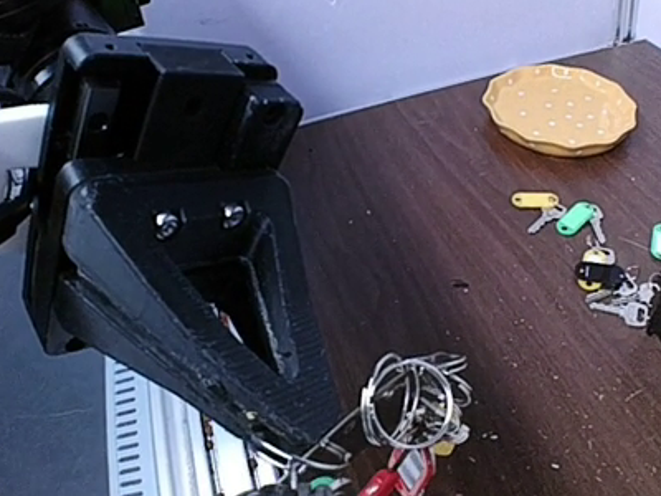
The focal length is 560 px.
please estimate depth for the spot at (276, 176)
[centimeters]
about 16.5 cm
please estimate depth for the spot at (303, 10)
[centimeters]
about 68.8 cm
please estimate depth for the spot at (215, 53)
[centimeters]
about 14.6 cm
please estimate depth for the spot at (372, 424)
[centimeters]
about 12.7 cm
please estimate depth for the spot at (316, 475)
[centimeters]
about 11.9 cm
please estimate depth for the spot at (594, 47)
[centimeters]
about 85.0 cm
